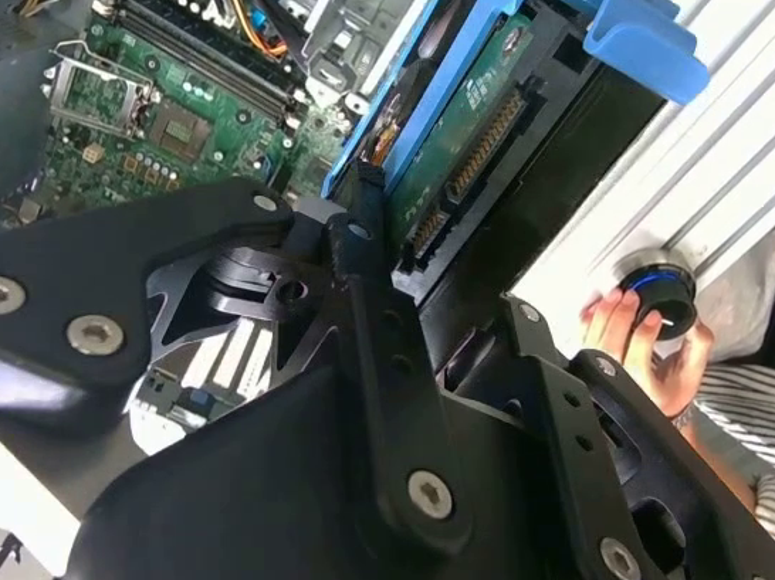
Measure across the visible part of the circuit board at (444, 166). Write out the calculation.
Actual size ≈ 5.4 cm
Endpoints: (395, 242), (530, 34)
Size in pixels = √((530 - 395)² + (242 - 34)²) = 248 px
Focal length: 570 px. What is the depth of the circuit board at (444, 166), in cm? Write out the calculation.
Depth = focal length × actual size / size in pixels = 570 × 5.4 / 248 = 12.4 cm
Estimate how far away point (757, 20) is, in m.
0.385
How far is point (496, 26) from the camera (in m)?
0.133
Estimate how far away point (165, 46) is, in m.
0.397
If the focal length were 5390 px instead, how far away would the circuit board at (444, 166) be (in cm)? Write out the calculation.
Depth = focal length × actual size / size in pixels = 5390 × 5.4 / 248 = 117.4 cm
